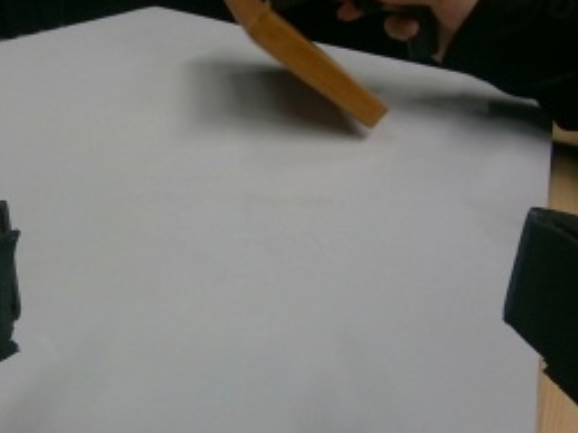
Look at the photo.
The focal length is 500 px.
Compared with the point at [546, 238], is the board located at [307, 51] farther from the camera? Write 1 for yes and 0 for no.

1

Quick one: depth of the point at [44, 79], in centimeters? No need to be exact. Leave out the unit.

40

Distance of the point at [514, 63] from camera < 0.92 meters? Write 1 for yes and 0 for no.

1

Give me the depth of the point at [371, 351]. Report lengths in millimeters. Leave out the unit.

209

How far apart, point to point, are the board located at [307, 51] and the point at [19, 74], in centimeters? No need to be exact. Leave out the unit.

25

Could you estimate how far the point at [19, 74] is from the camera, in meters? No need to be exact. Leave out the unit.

0.40

